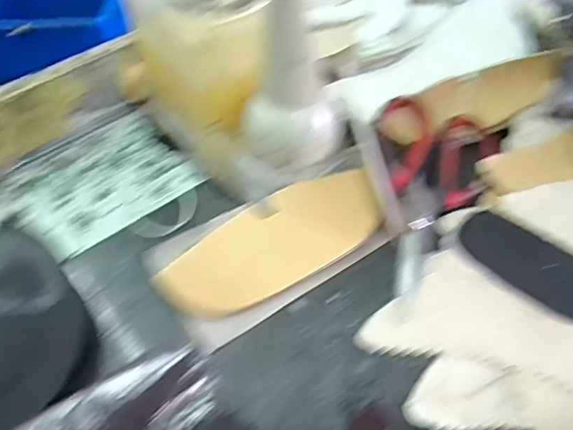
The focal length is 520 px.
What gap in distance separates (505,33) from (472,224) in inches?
8.25

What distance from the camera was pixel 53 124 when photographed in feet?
1.59

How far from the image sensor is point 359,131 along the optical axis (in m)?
0.38

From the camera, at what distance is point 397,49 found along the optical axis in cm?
47.7

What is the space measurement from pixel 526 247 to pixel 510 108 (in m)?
0.14

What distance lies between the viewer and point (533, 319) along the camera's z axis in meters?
0.33

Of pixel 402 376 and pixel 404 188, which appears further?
pixel 404 188

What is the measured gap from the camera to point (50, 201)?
1.446ft

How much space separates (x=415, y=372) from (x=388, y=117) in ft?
0.69

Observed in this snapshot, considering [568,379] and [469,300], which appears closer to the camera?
[568,379]

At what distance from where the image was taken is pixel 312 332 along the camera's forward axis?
0.34 meters

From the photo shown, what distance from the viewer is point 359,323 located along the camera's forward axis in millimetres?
344

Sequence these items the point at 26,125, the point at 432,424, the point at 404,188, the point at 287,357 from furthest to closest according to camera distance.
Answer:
the point at 26,125 → the point at 404,188 → the point at 287,357 → the point at 432,424

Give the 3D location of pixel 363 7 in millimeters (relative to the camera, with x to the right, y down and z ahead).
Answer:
(73, -195, 487)

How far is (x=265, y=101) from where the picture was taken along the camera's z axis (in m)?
0.36

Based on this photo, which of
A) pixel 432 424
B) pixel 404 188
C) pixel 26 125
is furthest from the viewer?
pixel 26 125

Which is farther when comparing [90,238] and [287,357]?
[90,238]

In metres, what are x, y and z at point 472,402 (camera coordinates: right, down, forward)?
(0.112, 0.113, 0.309)

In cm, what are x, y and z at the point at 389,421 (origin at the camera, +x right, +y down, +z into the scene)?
(6.0, 12.0, 29.9)

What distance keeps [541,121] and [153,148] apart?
34.4 centimetres

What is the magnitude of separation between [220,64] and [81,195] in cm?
17.9

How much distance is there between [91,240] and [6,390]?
13.3 centimetres

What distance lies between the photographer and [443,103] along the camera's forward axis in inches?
17.14
